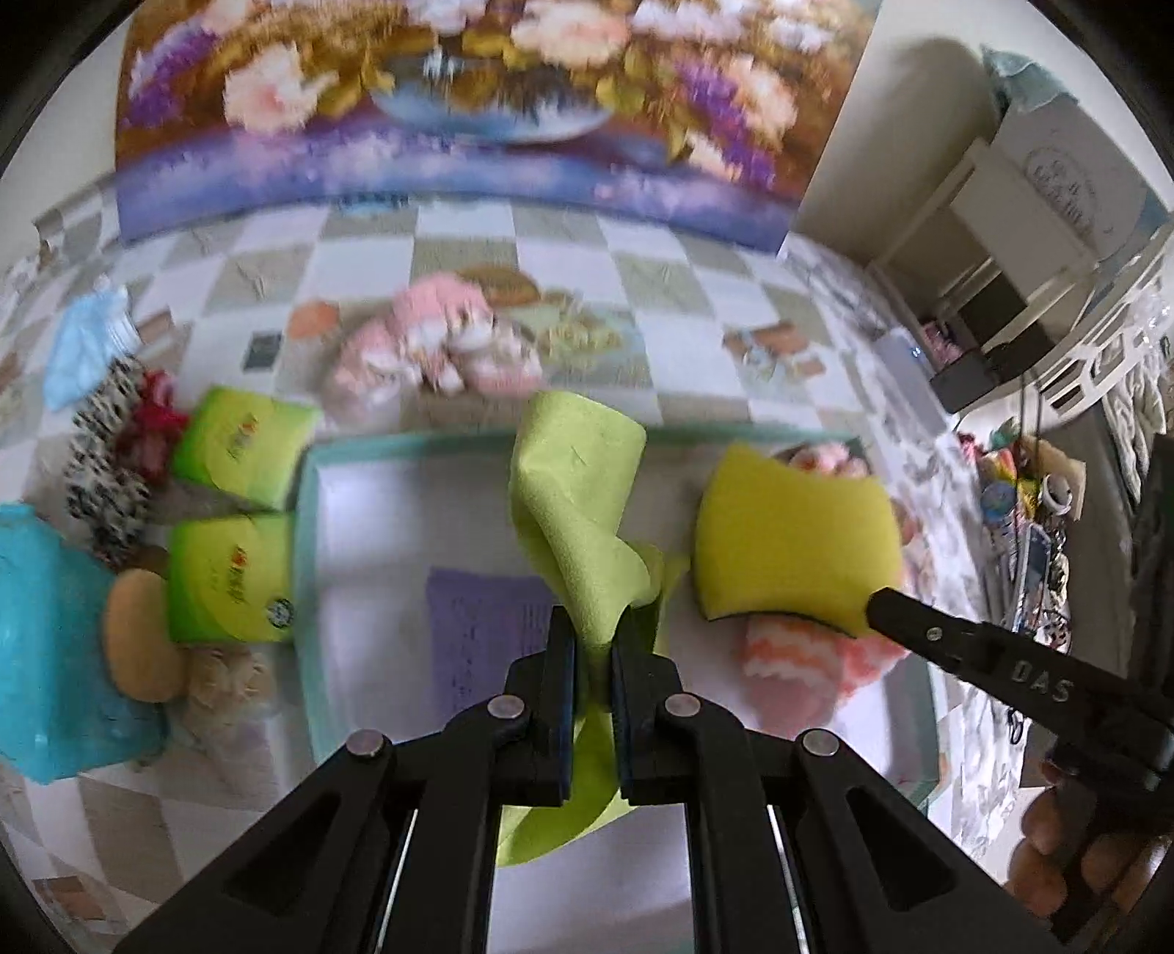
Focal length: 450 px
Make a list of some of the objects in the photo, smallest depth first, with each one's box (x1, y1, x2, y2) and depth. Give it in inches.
- green tissue pack: [167, 514, 294, 644], 4.9 in
- green tissue pack: [172, 387, 320, 510], 5.6 in
- purple paper: [426, 569, 555, 720], 6.5 in
- white tray: [295, 425, 938, 954], 6.6 in
- yellow sponge: [694, 445, 903, 635], 6.6 in
- pink striped cloth: [742, 443, 933, 738], 6.7 in
- brown oval object: [286, 300, 340, 341], 7.7 in
- brown oval object: [456, 264, 542, 309], 9.4 in

